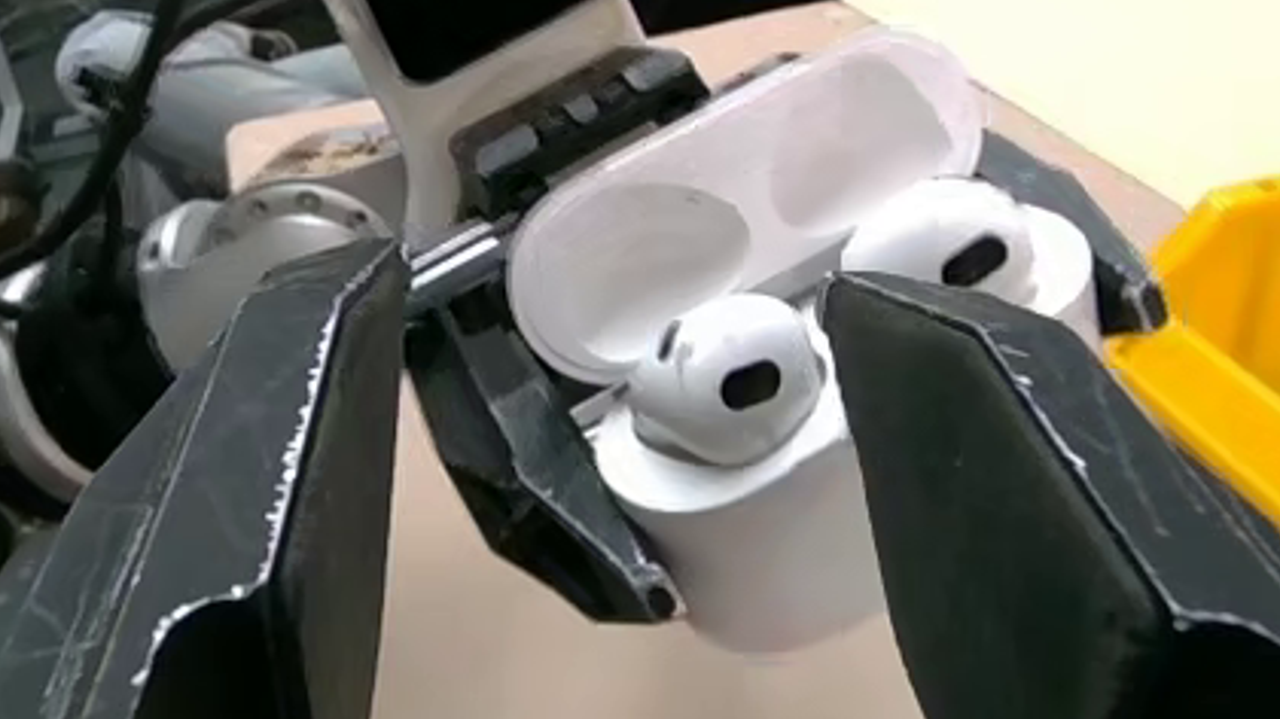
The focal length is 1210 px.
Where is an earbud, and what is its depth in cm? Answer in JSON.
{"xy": [726, 388], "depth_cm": 12.1}
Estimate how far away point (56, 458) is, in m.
0.304
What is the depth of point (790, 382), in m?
0.121
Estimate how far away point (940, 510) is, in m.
0.079
